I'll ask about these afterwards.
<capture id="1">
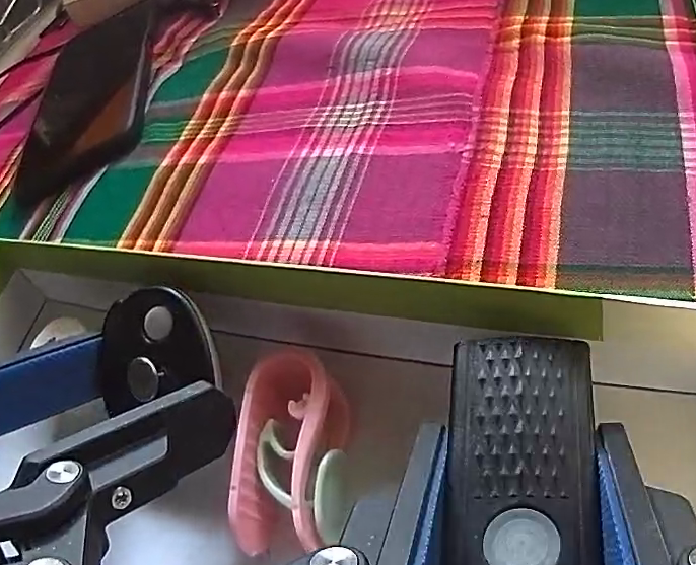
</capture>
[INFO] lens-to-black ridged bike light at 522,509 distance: 9.7 cm
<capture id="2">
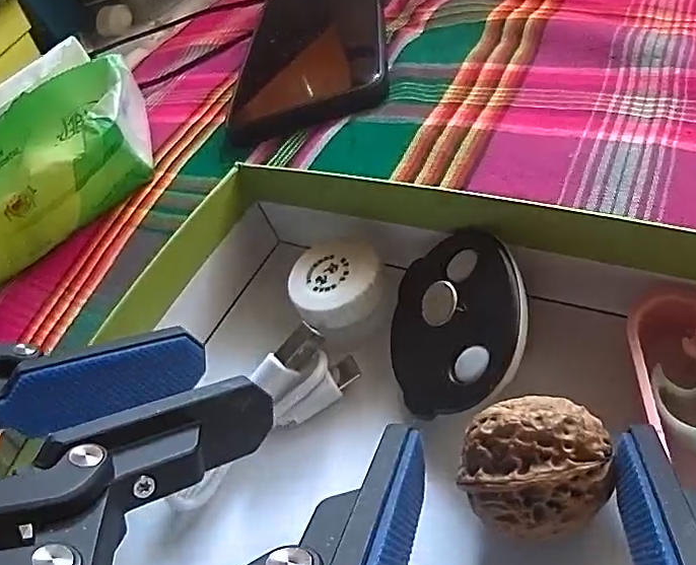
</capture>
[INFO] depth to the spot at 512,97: 22.7 cm
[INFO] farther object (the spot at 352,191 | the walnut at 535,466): the spot at 352,191
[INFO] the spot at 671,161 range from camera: 17.7 cm
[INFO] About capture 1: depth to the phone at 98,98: 29.4 cm
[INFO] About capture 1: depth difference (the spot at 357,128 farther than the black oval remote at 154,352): 6.6 cm
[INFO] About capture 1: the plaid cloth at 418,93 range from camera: 21.9 cm
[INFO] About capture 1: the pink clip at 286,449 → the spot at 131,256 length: 6.9 cm
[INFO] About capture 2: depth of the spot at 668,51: 21.3 cm
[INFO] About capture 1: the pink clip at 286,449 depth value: 13.9 cm
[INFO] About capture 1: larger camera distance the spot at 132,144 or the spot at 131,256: the spot at 132,144
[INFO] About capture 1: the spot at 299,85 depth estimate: 24.8 cm
